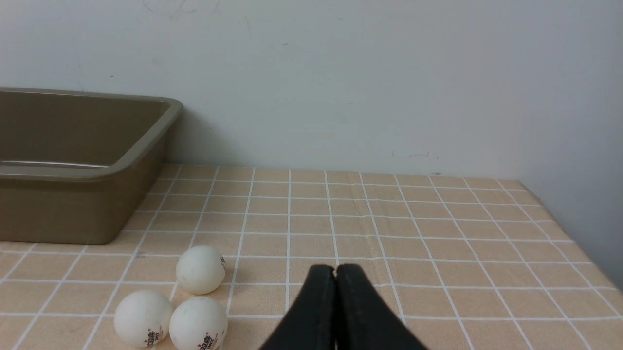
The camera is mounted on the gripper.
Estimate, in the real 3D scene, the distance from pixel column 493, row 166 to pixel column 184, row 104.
41.9 centimetres
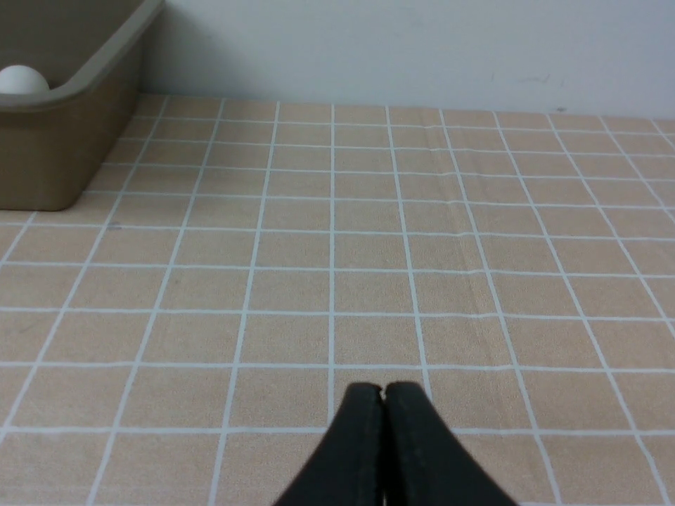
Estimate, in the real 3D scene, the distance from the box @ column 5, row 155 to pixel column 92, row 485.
21.3 centimetres
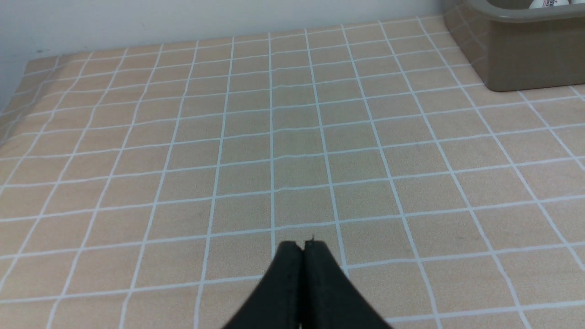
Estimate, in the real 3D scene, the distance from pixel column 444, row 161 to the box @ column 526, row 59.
12.8 centimetres
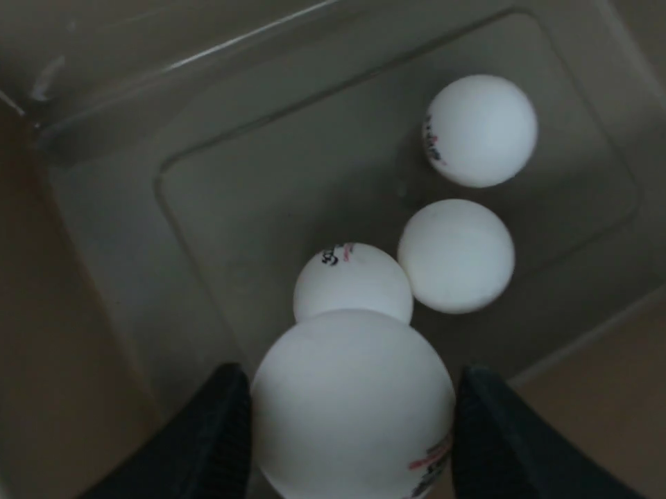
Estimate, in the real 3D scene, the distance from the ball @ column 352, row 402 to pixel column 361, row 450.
0.8 centimetres
